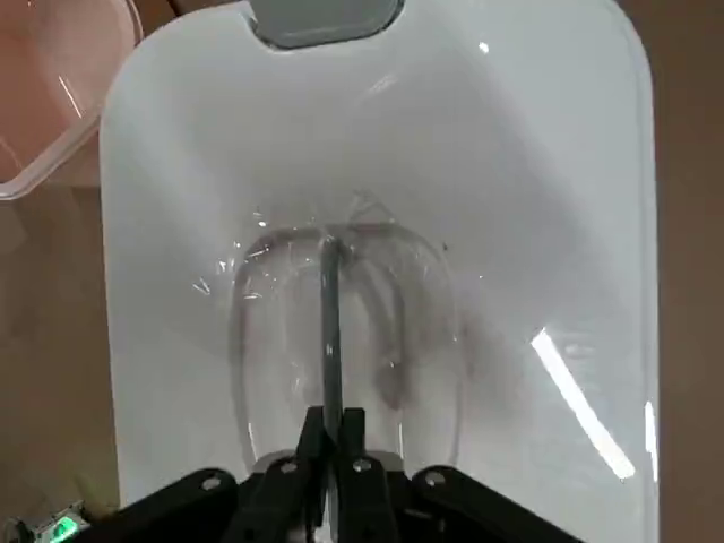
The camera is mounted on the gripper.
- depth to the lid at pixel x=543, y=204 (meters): 0.167
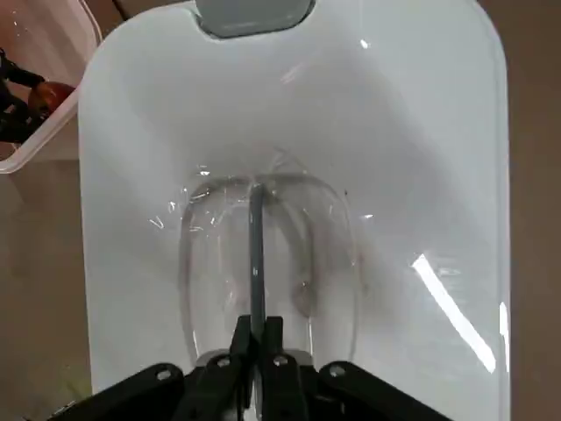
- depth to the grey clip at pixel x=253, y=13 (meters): 0.175
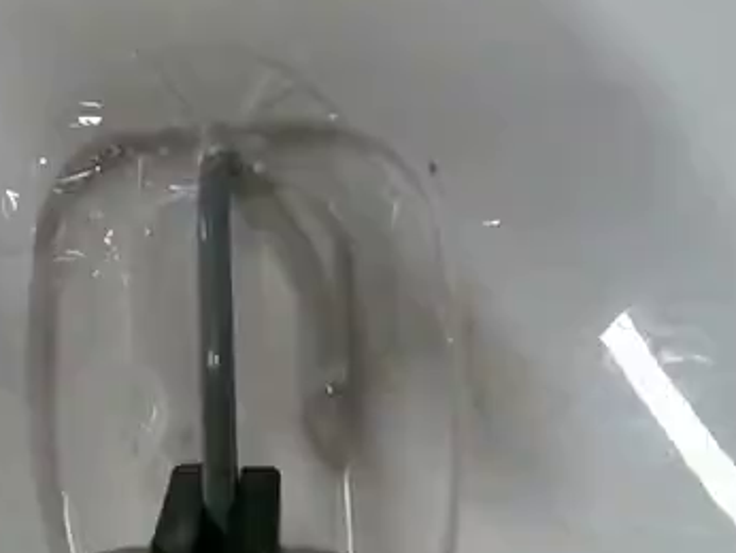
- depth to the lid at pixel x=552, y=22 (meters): 0.170
